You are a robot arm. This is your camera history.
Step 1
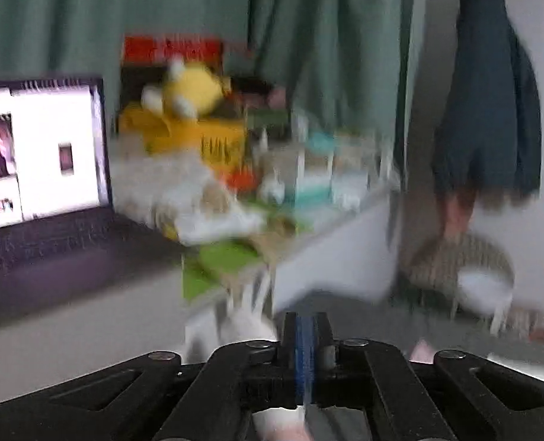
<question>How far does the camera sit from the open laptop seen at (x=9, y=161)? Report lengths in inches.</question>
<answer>19.8</answer>
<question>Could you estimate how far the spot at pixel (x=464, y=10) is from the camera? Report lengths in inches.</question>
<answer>55.9</answer>
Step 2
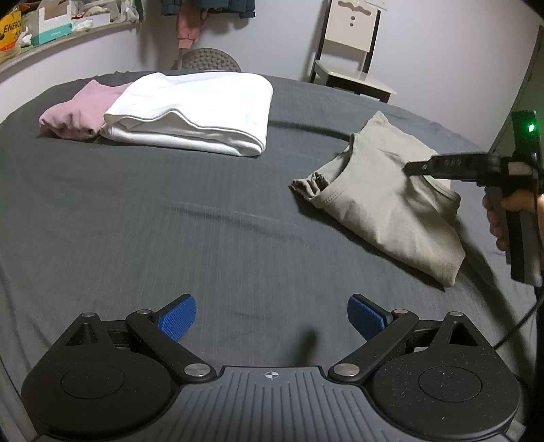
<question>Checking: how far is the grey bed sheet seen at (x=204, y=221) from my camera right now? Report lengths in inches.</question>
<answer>8.4</answer>
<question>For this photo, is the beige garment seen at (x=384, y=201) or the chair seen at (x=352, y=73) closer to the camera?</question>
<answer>beige garment</answer>
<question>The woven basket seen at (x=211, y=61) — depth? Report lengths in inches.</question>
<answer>51.1</answer>
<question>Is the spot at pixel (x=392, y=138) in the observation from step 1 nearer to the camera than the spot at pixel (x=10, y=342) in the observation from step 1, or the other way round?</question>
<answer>spot at pixel (x=10, y=342) in the observation from step 1</answer>
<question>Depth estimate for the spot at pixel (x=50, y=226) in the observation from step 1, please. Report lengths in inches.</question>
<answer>20.8</answer>
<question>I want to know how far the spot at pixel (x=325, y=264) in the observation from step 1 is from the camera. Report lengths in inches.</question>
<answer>46.8</answer>
